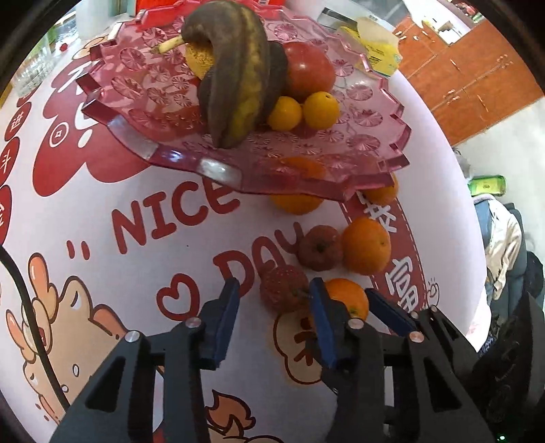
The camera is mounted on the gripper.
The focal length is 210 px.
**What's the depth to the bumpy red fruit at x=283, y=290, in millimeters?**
It's about 122 mm away.

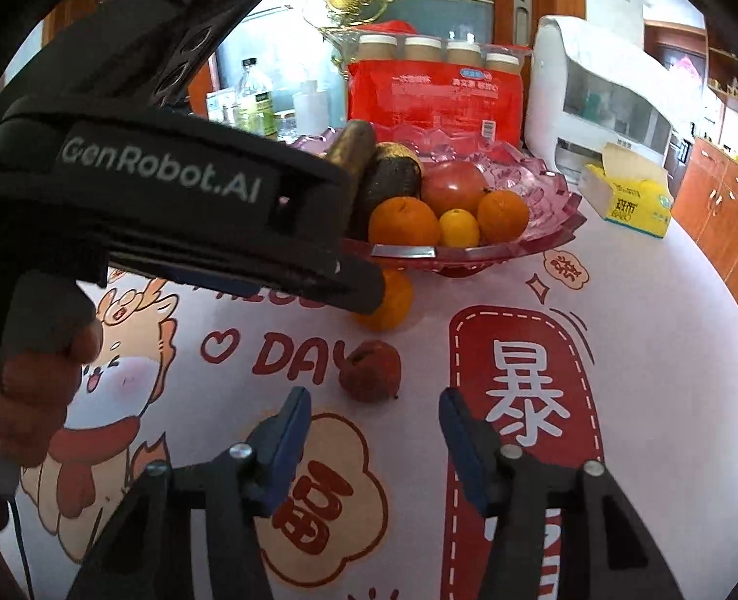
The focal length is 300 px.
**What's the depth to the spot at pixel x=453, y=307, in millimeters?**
It's about 197 mm away.

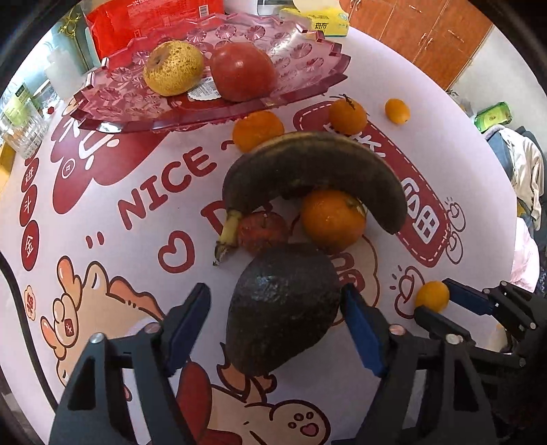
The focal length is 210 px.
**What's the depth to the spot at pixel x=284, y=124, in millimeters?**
It's about 187 mm away.

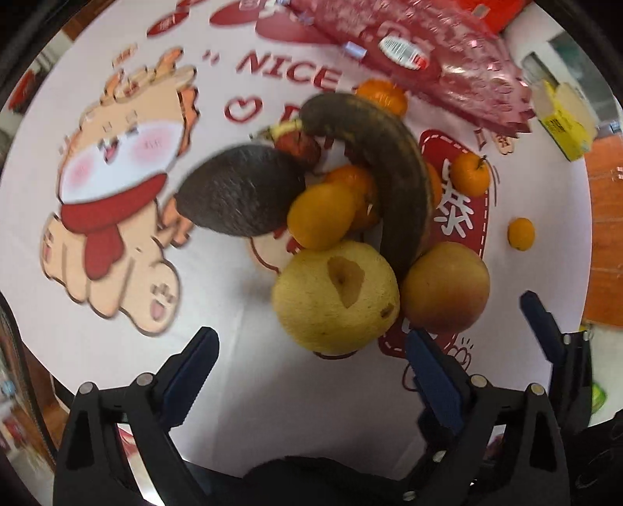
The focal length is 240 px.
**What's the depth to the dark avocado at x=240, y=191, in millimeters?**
It's about 118 mm away.

